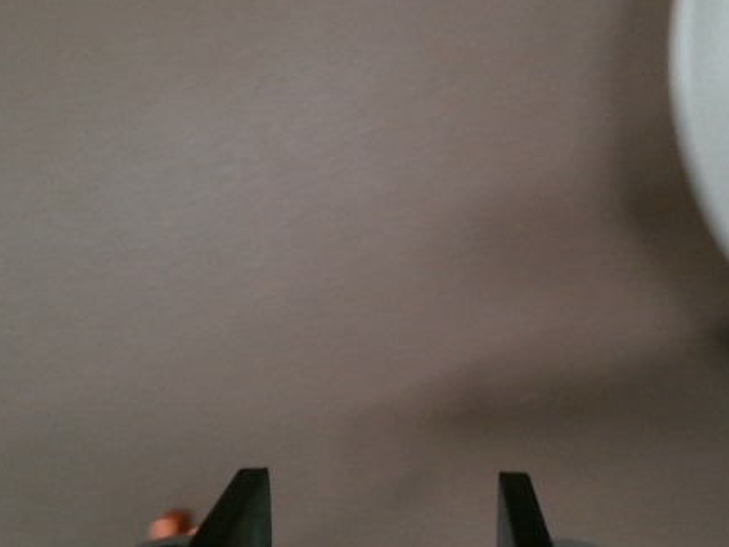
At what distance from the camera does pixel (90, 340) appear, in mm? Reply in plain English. The estimated depth of pixel (90, 340) from the camera is 247 mm.
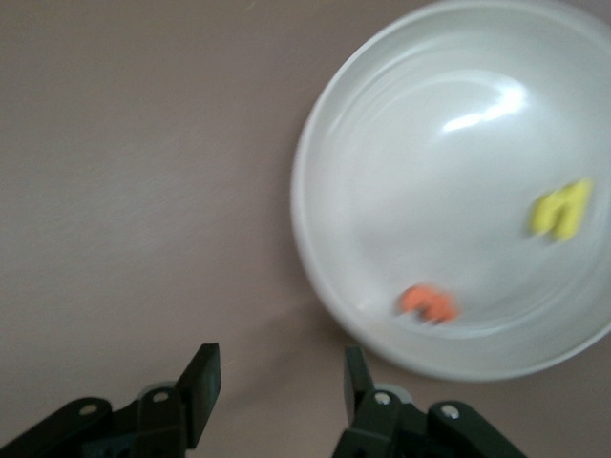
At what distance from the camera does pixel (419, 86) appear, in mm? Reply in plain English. The estimated depth of pixel (419, 86) from the camera is 206 mm.
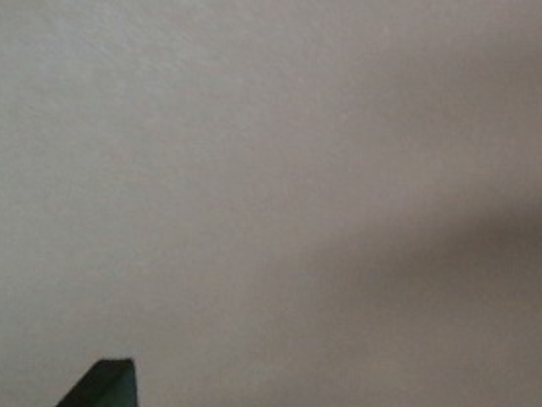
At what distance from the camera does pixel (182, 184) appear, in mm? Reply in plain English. The estimated depth of pixel (182, 184) from the camera is 278 mm.
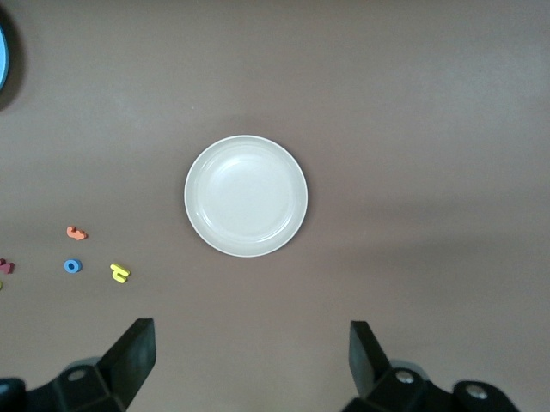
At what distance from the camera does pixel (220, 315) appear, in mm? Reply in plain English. The estimated depth of pixel (220, 315) from the camera is 596 mm.
